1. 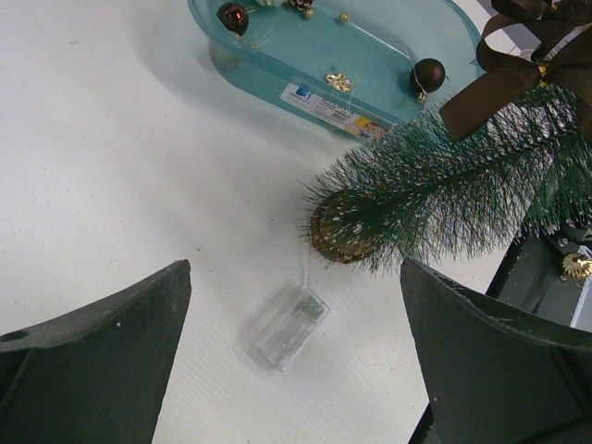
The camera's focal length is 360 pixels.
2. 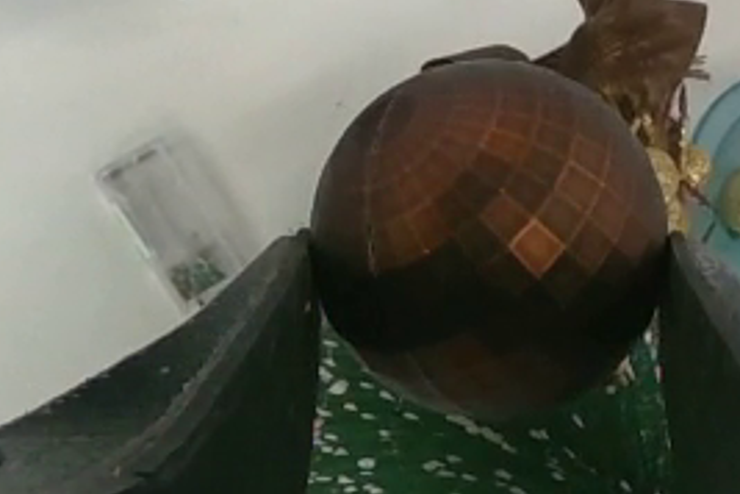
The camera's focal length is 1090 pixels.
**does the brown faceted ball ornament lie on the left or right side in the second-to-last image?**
right

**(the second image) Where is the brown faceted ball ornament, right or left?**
right

